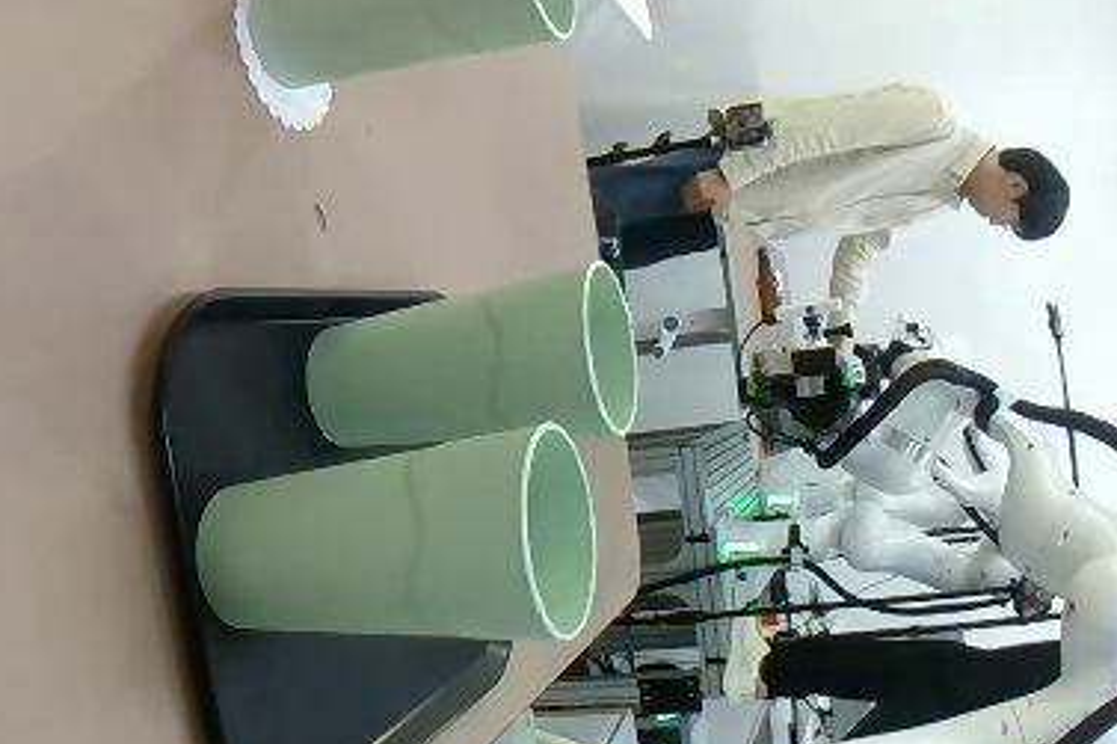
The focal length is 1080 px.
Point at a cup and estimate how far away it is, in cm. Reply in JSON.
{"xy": [534, 351], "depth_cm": 48.1}
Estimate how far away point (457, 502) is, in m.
0.389
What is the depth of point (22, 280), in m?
0.361
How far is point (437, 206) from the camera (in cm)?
76.4
